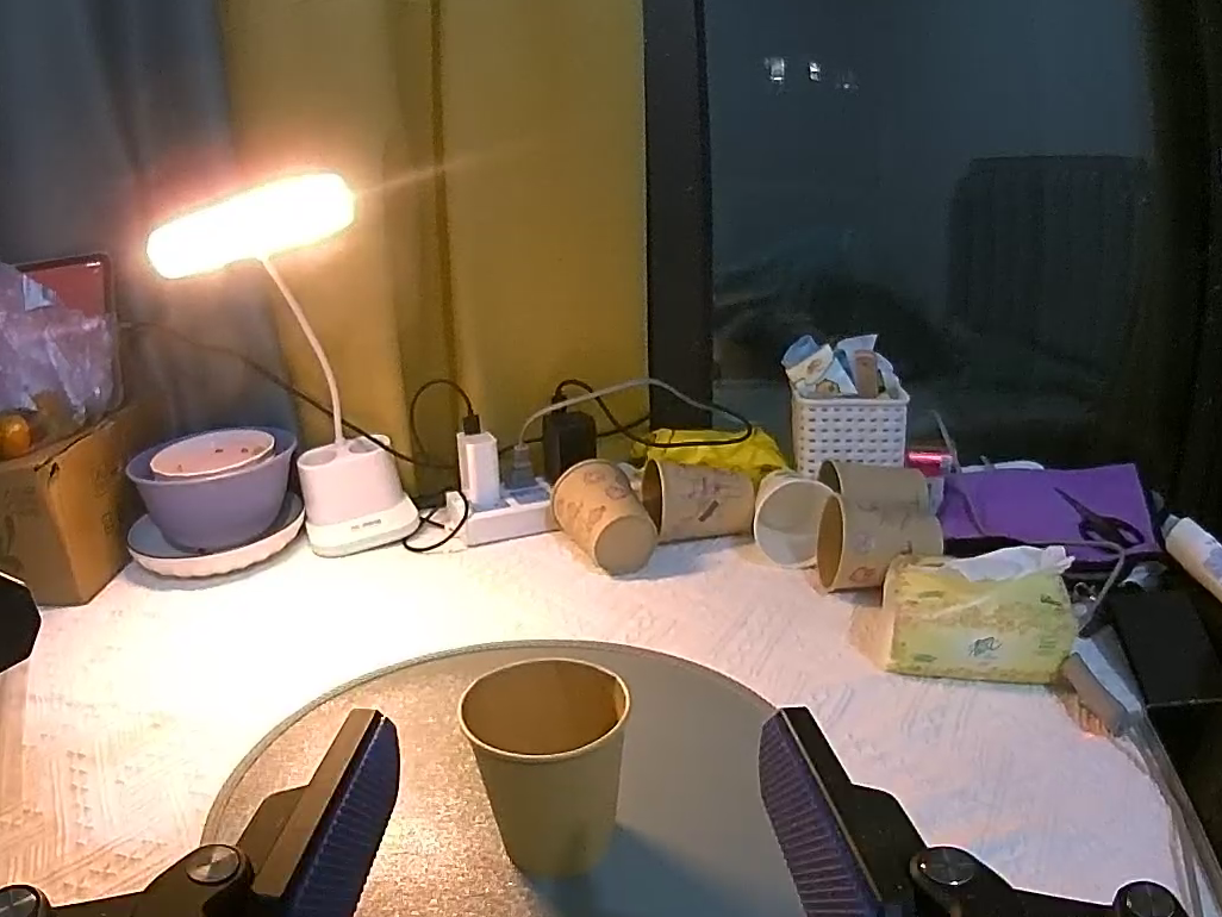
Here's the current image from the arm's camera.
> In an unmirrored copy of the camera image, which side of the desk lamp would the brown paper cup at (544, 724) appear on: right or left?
right
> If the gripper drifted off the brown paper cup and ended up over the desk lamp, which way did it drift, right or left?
left
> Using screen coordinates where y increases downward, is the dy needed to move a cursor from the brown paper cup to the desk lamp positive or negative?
negative
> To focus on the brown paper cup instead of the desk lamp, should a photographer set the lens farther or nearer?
nearer
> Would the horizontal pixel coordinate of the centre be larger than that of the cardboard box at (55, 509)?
yes
